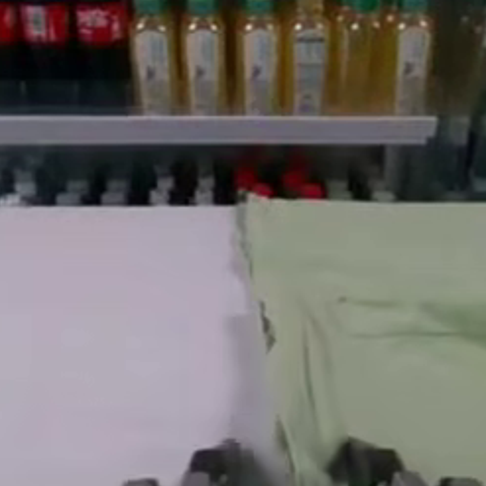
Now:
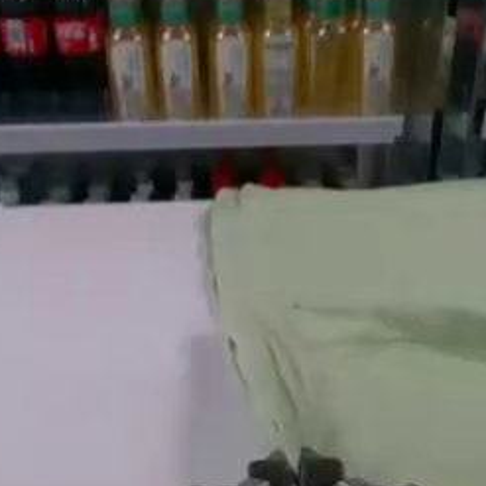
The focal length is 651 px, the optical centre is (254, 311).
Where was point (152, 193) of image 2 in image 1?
[172, 189]
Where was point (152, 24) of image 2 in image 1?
[178, 13]
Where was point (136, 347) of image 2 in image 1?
[153, 385]
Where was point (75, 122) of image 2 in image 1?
[95, 114]
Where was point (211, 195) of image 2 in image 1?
[234, 196]
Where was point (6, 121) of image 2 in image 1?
[25, 110]
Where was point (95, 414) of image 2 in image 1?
[104, 468]
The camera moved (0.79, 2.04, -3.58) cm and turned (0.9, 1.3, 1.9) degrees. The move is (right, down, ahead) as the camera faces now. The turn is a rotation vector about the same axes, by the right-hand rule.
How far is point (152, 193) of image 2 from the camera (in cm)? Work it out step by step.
Match in image 1: (172, 189)
Lens distortion: small
Without the rotation = (172, 189) rotated by (-0.9, -1.3, -1.9) degrees = (153, 202)
Disparity in y = 202 - 193 = 9 px, too small to triangulate
Estimated depth ≈ 112.0 cm
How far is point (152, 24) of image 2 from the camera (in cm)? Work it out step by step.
Match in image 1: (178, 13)
Lens distortion: small
Without the rotation = (178, 13) rotated by (-0.9, -1.3, -1.9) degrees = (154, 27)
Disparity in y = 27 - 24 = 3 px, too small to triangulate
Estimated depth ≈ 92.7 cm
